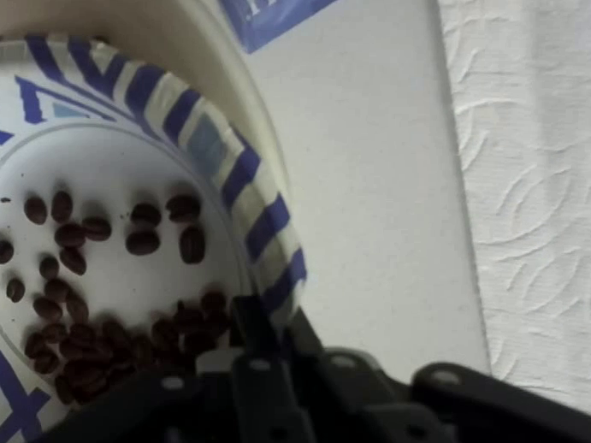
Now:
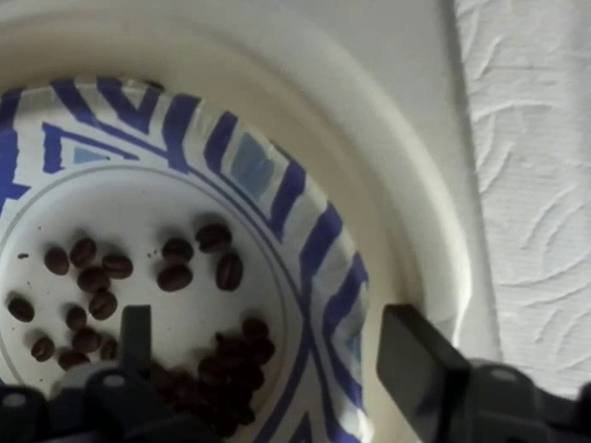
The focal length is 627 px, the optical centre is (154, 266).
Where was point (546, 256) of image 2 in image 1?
[515, 220]
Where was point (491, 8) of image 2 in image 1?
[469, 27]
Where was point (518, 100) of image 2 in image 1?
[491, 98]
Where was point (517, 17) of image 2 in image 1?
[489, 34]
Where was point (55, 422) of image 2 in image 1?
on the gripper
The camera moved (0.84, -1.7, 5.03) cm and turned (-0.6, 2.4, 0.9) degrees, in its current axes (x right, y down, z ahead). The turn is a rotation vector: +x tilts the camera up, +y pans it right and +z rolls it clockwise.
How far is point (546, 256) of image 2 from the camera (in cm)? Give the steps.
Match in image 1: (515, 220)
Lens distortion: small
Without the rotation = (515, 220) rotated by (0.6, -2.4, -0.9) degrees = (480, 209)
Parallax in x = 480 − 546 = -66 px
Pixels from centre = 480 − 154 = 326 px
Depth = (focal length × move right − pixels from centre × move ahead) / parallax = (627 × 0.84 − 326 × 5.03) / (-66) = (526.68 − 1639.78) / (-66) = -1113.1 / (-66) = 16.9 cm
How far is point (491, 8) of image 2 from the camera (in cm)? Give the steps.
Match in image 1: (469, 27)
Lens distortion: small
Without the rotation = (469, 27) rotated by (0.6, -2.4, -0.9) degrees = (434, 20)
Parallax in x = 434 − 491 = -57 px
Pixels from centre = 434 − 154 = 280 px
Depth = (focal length × move right − pixels from centre × move ahead) / parallax = (627 × 0.84 − 280 × 5.03) / (-57) = (526.68 − 1408.4) / (-57) = -881.72 / (-57) = 15.5 cm
